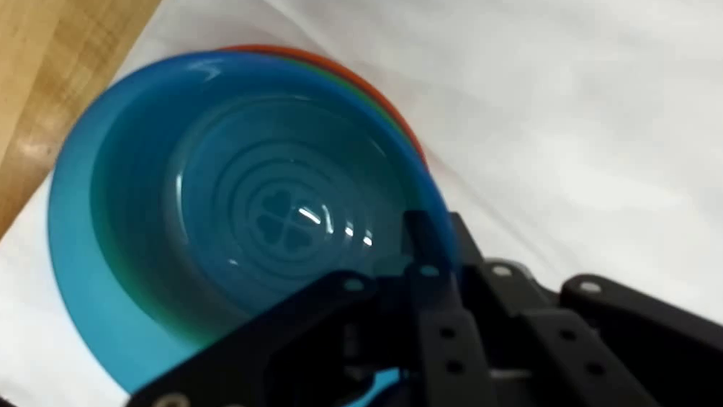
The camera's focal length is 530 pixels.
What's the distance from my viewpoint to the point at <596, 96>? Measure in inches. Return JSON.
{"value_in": 8.3}
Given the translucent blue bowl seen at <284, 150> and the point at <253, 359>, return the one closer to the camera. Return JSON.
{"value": "point at <253, 359>"}
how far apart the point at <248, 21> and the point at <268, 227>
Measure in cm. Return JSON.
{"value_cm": 8.4}
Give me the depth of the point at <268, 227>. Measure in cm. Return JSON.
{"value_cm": 21.6}
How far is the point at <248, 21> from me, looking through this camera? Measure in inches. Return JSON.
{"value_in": 8.2}
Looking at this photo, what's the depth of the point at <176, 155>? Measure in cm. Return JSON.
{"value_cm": 20.1}
